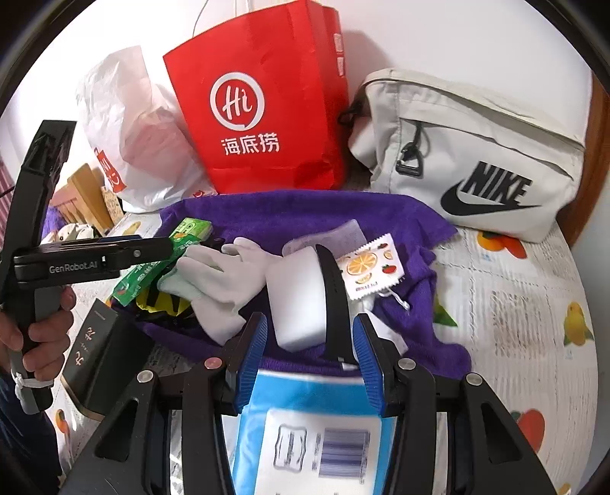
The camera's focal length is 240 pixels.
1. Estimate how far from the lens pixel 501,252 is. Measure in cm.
22.6 cm, roughly.
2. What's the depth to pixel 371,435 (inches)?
3.8 in or so.
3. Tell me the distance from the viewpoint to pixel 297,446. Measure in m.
Maybe 0.097 m.
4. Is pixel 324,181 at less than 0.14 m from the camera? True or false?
false
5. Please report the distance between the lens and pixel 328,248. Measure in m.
0.242 m, roughly.
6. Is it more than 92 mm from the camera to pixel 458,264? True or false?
true
